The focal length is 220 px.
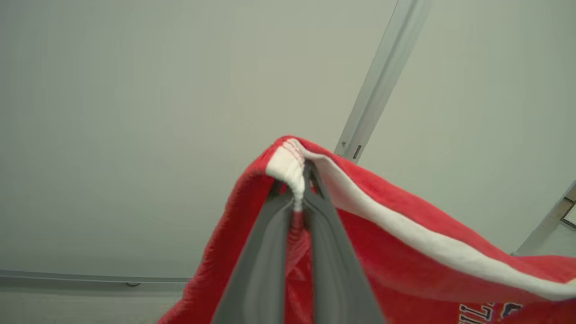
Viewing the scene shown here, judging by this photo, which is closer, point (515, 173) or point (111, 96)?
point (111, 96)

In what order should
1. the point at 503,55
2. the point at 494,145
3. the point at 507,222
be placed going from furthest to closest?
the point at 507,222
the point at 494,145
the point at 503,55

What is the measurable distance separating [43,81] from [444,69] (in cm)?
72.9

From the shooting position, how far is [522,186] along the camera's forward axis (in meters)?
0.699

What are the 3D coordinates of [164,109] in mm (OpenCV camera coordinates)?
(-207, -75, 365)

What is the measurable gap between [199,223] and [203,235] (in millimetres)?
34

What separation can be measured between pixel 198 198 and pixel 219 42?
0.961 ft

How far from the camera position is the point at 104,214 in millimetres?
410

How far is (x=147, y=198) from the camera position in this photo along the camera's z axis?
1.374 ft

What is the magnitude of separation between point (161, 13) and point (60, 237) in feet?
1.518

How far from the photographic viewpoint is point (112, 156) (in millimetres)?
374

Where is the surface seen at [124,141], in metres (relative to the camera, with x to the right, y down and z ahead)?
(-0.280, -0.023, 0.369)

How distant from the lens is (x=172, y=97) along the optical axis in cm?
36.0

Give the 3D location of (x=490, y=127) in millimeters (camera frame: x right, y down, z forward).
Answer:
(538, -71, 563)

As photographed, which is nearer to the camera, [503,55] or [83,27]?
[83,27]

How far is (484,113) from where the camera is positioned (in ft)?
1.768

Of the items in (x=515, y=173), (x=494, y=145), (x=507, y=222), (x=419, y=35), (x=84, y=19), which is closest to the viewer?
(x=84, y=19)

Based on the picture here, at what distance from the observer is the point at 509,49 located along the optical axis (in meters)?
0.485

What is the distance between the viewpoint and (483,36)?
457mm

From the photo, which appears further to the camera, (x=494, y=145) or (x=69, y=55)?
(x=494, y=145)

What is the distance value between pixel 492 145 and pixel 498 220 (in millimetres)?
347

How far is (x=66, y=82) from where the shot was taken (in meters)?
0.317

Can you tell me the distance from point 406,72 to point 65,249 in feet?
2.579
